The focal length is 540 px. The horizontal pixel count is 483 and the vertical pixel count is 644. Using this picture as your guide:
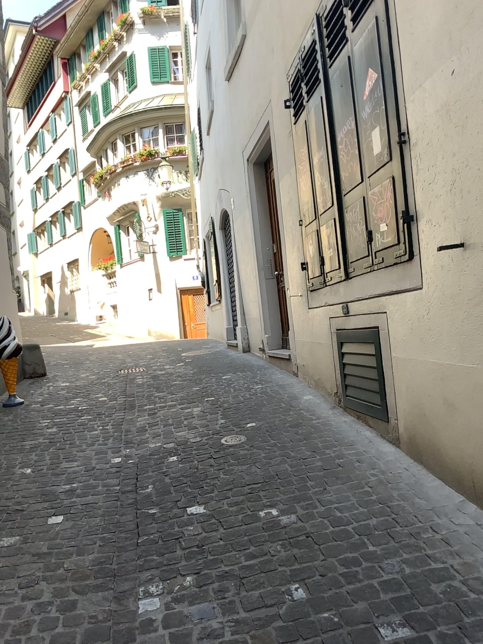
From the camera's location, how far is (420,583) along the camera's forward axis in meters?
2.06

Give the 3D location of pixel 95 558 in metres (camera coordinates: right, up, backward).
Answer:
(-0.68, -1.11, -2.49)

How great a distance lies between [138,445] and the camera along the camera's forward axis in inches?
159

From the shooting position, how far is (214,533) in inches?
103

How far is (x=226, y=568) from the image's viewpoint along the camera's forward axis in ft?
7.56

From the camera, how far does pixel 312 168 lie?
4.43 meters

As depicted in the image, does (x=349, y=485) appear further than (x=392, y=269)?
No

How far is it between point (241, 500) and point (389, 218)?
1821 mm

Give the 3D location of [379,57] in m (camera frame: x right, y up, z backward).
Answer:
(0.79, 1.50, -3.07)

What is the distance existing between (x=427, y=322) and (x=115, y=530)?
6.39ft

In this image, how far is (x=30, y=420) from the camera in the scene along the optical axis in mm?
4906

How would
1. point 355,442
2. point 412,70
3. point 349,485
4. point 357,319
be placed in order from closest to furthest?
1. point 412,70
2. point 349,485
3. point 355,442
4. point 357,319

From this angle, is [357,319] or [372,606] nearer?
[372,606]

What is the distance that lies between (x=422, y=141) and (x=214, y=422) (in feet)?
9.02

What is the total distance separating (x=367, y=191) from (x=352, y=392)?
156 cm

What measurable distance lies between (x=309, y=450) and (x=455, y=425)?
112 centimetres

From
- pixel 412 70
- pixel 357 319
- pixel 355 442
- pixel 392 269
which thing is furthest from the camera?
pixel 357 319

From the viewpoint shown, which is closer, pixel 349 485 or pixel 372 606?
pixel 372 606

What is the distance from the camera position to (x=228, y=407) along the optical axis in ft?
16.0

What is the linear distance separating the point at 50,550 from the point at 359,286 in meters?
2.52

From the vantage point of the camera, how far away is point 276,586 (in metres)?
2.14

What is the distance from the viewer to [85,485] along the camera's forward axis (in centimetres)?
335

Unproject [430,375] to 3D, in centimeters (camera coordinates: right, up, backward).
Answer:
(101, -29, -287)
